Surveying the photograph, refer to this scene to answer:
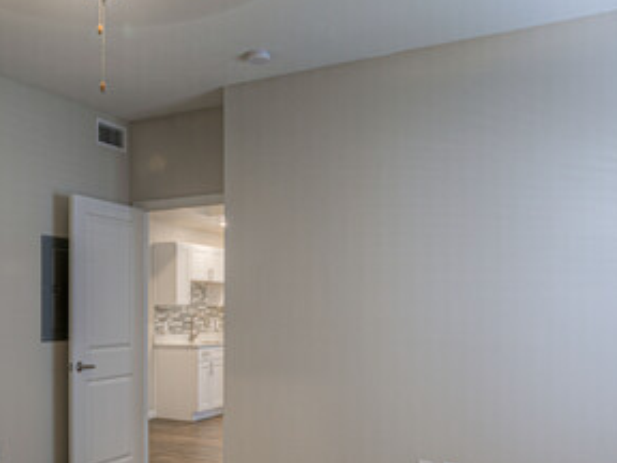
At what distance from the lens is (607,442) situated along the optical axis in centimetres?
347

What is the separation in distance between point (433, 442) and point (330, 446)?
0.60m

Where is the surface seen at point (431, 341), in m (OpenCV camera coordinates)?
(0.65, 0.62, 3.86)

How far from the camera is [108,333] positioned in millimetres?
4641

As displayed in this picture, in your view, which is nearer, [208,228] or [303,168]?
[303,168]

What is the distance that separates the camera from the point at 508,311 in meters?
3.72

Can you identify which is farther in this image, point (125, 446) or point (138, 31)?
point (125, 446)

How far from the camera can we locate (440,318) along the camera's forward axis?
3853 millimetres

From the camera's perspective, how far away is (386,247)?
4.01 m

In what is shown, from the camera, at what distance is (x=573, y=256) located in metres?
3.64

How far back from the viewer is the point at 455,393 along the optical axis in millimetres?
3772

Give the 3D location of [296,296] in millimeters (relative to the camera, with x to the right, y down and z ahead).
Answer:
(-87, 408, 4206)

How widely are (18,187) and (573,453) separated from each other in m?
3.48

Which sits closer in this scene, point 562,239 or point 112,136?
point 562,239

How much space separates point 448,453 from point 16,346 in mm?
2643

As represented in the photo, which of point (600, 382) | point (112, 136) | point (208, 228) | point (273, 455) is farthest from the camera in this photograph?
point (208, 228)

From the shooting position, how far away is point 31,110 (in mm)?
4324

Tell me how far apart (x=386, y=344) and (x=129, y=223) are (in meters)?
2.19

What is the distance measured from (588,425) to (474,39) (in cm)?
206

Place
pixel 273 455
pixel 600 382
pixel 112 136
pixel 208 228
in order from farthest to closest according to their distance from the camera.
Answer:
pixel 208 228, pixel 112 136, pixel 273 455, pixel 600 382

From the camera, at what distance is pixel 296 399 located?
4132mm

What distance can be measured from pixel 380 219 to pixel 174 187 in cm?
177

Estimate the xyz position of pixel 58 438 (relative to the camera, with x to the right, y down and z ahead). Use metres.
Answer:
(-1.69, 1.40, 4.31)
